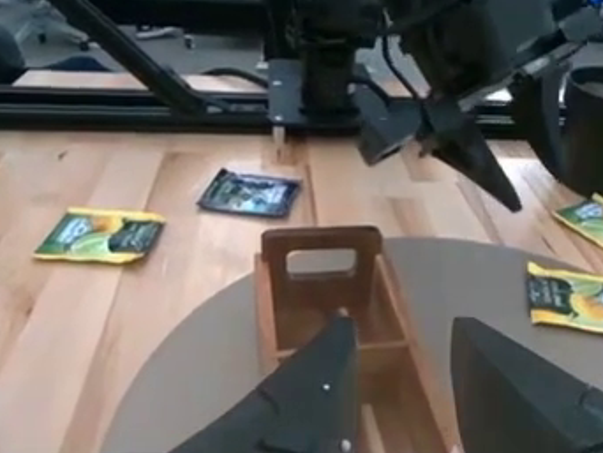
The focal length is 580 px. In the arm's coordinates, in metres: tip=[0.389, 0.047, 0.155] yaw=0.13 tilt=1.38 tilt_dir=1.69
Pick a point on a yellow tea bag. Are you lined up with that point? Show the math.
Yellow tea bag: pixel (108, 237)
Going straight down, the gripper lands: below the picture
Error right in the picture: about -0.182 m
Error up in the picture: about 0.273 m
Picture right, in the arm's axes = (cos(yaw), sin(yaw)) = (cos(0.13), sin(0.13)) = (0.992, 0.130)
Picture up, in the arm's axes = (-sin(yaw), cos(yaw)) = (-0.130, 0.992)
Move = error right * picture right + error up * picture up = -0.182 * (0.992, 0.130) + 0.273 * (-0.130, 0.992) = (-0.216, 0.247) m
Goal = tip + move = (0.389, 0.047) + (-0.216, 0.247) = (0.173, 0.294) m
Distance to move = sqrt((-0.216)^2 + 0.247^2) = 0.328 m
Lined up (within 0.02 m)? 0.328 >= 0.02, so no
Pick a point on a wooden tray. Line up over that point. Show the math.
Wooden tray: pixel (309, 293)
Going straight down, the gripper lands: below the picture
Error right in the picture: about -0.031 m
Error up in the picture: about 0.199 m
Picture right, in the arm's axes = (cos(yaw), sin(yaw)) = (cos(0.13), sin(0.13)) = (0.992, 0.130)
Picture up, in the arm's axes = (-sin(yaw), cos(yaw)) = (-0.130, 0.992)
Move = error right * picture right + error up * picture up = -0.031 * (0.992, 0.130) + 0.199 * (-0.130, 0.992) = (-0.057, 0.193) m
Goal = tip + move = (0.389, 0.047) + (-0.057, 0.193) = (0.332, 0.240) m
Distance to move = sqrt((-0.057)^2 + 0.193^2) = 0.201 m
Already lined up (within 0.02 m)? 0.201 >= 0.02, so no
